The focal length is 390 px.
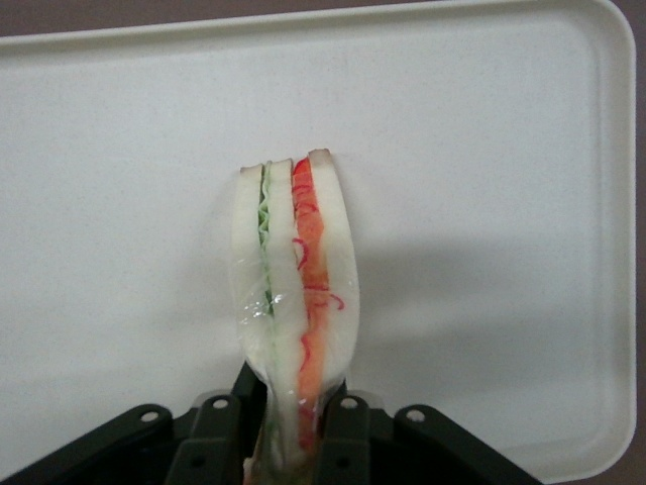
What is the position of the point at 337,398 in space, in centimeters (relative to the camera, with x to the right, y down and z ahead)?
(0.4, 4.6, 12.0)

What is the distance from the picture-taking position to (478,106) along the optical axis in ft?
0.669

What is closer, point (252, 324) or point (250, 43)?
point (252, 324)

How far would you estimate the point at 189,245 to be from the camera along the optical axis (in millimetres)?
202

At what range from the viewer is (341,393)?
0.416 feet

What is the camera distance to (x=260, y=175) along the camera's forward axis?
0.606 ft

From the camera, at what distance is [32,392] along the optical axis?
206 millimetres

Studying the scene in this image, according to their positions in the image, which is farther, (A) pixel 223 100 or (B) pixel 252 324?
(A) pixel 223 100

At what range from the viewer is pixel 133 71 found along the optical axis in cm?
19.0

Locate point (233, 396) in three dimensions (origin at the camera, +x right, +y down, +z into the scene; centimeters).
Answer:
(-2.9, 4.6, 12.2)

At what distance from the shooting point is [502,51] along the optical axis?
0.201m

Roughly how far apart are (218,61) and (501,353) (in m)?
0.218

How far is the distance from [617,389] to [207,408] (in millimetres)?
240

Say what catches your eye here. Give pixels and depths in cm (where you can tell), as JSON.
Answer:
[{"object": "sandwich", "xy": [294, 292], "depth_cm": 13.6}, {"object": "tray", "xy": [505, 151]}]

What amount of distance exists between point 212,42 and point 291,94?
45 mm

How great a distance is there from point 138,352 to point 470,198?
19.5cm

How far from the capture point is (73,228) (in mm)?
197

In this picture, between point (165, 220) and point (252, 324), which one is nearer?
point (252, 324)
